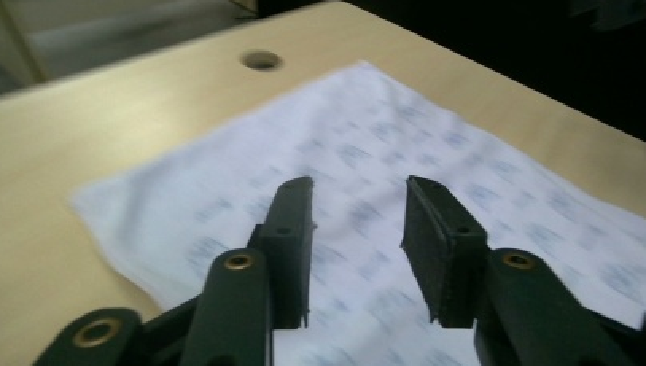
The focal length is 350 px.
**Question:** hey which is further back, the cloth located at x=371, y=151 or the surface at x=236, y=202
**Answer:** the cloth located at x=371, y=151

